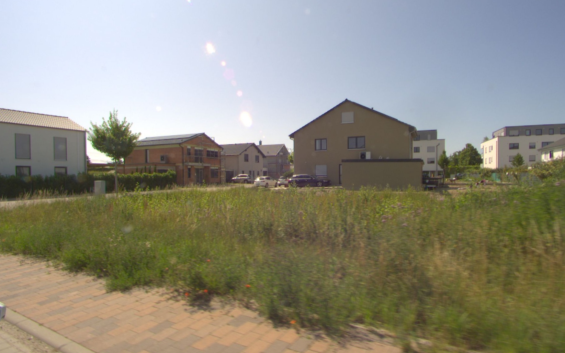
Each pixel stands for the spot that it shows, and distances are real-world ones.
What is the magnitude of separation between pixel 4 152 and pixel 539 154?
3744 inches

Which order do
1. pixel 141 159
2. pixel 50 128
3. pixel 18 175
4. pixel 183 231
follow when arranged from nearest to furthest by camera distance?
pixel 183 231, pixel 18 175, pixel 50 128, pixel 141 159

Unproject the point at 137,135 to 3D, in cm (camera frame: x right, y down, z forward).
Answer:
(-1075, -292, 2387)

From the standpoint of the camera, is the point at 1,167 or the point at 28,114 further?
the point at 28,114

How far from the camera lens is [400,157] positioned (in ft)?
107

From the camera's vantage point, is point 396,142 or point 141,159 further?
point 141,159

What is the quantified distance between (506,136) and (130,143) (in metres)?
83.2

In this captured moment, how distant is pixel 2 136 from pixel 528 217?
35206 mm

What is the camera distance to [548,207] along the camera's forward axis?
4.79 metres

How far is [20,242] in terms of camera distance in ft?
23.2

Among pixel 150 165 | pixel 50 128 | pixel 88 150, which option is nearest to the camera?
pixel 50 128

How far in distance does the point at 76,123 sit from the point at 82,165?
15.9ft

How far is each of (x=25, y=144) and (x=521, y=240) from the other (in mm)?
35394

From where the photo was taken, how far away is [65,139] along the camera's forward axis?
3095 cm

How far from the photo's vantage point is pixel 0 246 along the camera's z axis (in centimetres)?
726

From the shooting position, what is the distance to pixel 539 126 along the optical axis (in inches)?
2883

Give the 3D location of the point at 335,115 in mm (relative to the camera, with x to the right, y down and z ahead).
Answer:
(6038, -6537, 35759)

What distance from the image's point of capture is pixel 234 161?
60.0 meters

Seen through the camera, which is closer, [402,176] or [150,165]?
[402,176]

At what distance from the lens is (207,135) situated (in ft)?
165

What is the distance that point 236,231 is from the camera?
21.5 feet

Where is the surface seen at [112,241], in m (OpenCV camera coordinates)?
(-3.19, 1.18, 6.02)

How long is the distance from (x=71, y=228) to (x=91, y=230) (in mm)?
356
